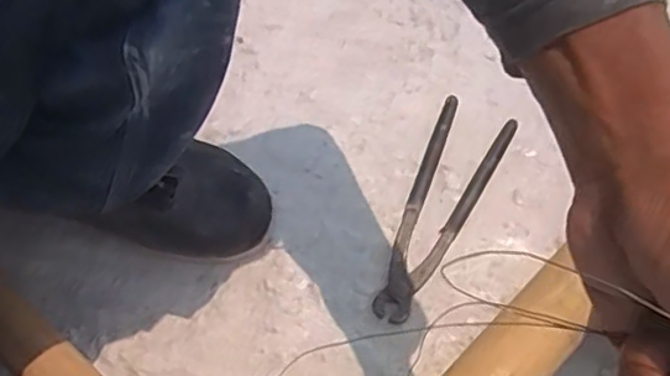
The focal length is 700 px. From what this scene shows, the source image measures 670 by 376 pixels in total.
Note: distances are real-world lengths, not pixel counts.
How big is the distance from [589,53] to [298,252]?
0.412 metres

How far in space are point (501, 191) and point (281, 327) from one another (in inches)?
9.21

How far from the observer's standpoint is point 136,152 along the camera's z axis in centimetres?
47.5

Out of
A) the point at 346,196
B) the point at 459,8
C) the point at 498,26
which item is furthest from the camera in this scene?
the point at 459,8

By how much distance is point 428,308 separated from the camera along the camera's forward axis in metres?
0.601

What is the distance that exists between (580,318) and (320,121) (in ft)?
0.969

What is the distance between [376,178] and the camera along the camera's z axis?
647 millimetres

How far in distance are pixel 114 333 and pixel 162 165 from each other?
0.627 feet

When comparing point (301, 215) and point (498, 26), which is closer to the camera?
point (498, 26)

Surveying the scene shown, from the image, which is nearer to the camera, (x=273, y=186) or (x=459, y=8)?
(x=273, y=186)

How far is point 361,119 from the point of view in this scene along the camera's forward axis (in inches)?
26.36

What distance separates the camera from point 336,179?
2.119 ft

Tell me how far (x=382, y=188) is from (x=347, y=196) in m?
0.033

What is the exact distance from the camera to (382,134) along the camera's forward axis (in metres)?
0.666

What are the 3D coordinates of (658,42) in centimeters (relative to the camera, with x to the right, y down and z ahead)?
(10.7, -4.8, 23.1)

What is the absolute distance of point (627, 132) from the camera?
0.224 meters

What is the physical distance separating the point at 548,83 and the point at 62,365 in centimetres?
38.7

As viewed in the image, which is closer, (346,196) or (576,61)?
(576,61)

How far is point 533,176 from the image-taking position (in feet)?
2.144

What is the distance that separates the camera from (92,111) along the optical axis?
0.394 m

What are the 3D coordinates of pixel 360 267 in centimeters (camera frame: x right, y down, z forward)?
(2.2, 7.0, 61.4)

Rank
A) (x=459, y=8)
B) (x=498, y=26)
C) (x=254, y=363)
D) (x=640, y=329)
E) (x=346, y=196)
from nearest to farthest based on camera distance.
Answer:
(x=640, y=329)
(x=498, y=26)
(x=254, y=363)
(x=346, y=196)
(x=459, y=8)

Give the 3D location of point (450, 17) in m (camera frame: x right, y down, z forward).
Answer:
(0.119, -0.176, 0.720)
